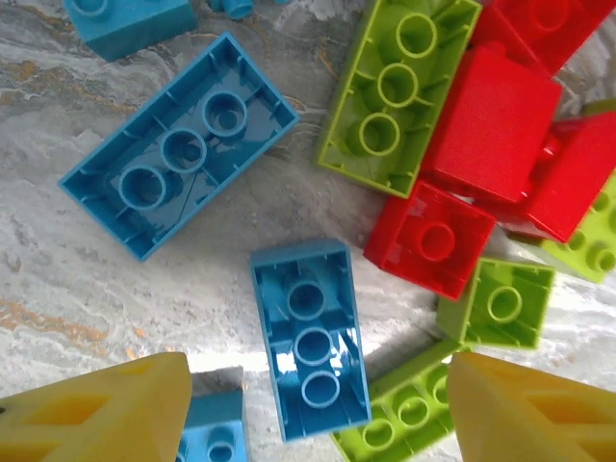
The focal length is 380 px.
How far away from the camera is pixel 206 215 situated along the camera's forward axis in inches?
5.27

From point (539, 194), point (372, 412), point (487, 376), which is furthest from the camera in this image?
point (372, 412)

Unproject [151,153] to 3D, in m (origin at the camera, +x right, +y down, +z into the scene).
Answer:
(-0.051, -0.025, 0.120)

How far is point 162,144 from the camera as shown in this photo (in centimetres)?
10.7

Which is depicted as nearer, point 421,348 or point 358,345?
point 358,345

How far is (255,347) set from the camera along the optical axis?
0.473 ft

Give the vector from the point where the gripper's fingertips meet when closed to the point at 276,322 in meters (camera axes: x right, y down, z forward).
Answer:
(-0.014, -0.003, 0.041)

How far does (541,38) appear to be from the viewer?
122 mm

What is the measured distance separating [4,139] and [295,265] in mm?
102

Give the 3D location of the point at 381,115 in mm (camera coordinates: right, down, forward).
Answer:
(21, -36, 116)

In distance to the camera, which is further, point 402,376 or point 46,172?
point 402,376

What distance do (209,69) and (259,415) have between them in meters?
0.127

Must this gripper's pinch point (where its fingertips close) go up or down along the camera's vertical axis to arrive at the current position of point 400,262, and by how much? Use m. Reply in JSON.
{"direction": "up", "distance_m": 0.025}

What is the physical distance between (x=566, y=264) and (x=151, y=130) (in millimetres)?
153

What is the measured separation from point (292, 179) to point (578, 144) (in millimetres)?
94

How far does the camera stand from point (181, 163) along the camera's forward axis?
118 mm

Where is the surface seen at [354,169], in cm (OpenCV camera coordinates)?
(1.5, -2.2, 13.4)

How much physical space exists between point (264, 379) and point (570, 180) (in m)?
0.129

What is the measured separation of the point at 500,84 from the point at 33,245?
0.159m

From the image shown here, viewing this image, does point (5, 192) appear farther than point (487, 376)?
Yes

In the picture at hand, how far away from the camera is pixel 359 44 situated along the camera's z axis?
0.369 feet

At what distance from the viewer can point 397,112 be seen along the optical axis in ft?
0.424

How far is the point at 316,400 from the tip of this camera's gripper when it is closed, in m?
0.042

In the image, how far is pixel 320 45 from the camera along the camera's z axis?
0.430 ft

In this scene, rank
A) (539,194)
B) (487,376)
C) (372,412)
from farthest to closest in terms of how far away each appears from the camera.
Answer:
(372,412) → (539,194) → (487,376)

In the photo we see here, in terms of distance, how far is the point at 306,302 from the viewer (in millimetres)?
127

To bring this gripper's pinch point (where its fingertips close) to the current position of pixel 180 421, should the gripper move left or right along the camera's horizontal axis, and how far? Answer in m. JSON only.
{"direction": "left", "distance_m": 0.032}
